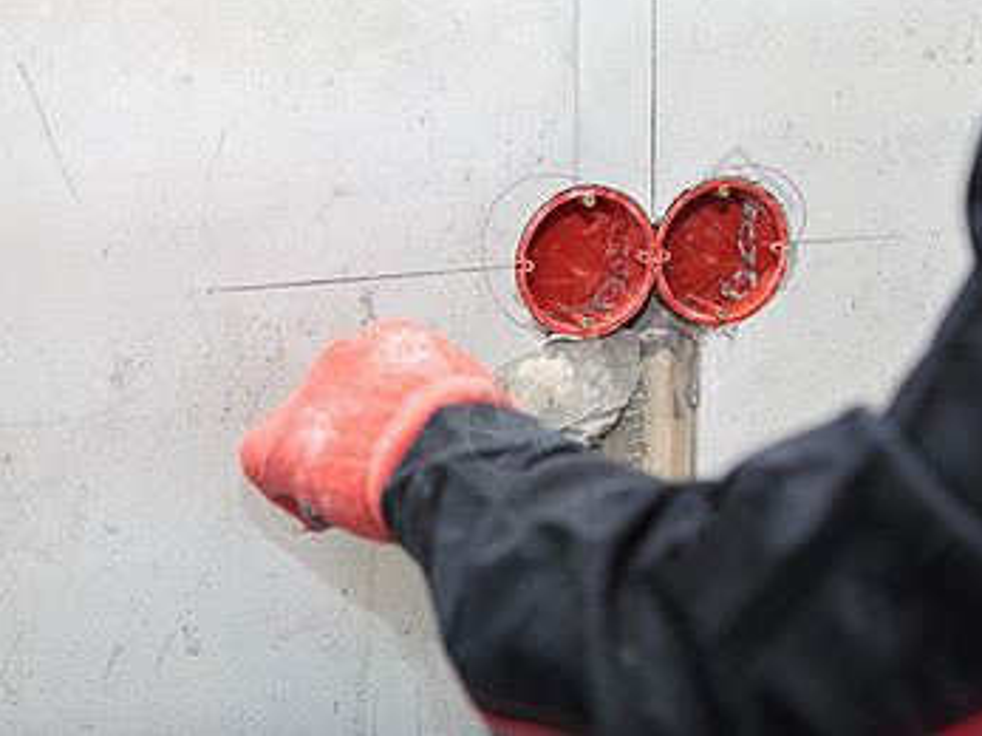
Operator: What is the distance between the camera and the red work glove (cm)? Roughly is fine.
Robot: about 63 centimetres
Operator: What is the distance between the camera and the spot at pixel x=250, y=247 (cm)? Roughly is fine.
Robot: about 70 centimetres
Operator: What is the distance between the camera and the spot at pixel x=298, y=471 (cm)? Roughly is fine.
Robot: about 63 centimetres
Operator: What is the distance between the camera and the spot at pixel x=918, y=590 (cm)? Roughly is fine.
Robot: about 43 centimetres
